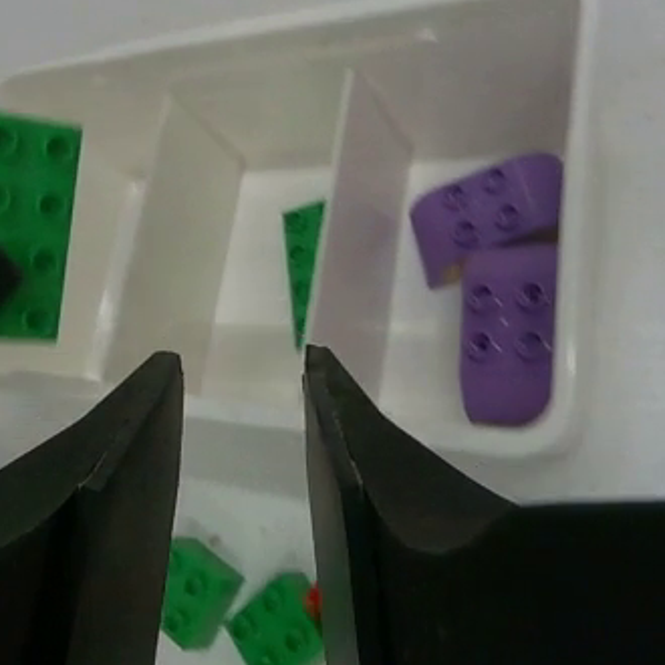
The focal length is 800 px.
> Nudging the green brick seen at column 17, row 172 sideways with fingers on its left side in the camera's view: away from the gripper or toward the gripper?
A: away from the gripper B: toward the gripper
B
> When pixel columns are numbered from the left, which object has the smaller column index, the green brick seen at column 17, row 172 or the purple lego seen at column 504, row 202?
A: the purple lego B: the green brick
B
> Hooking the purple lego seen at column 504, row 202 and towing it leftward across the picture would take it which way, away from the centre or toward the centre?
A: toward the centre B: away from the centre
A
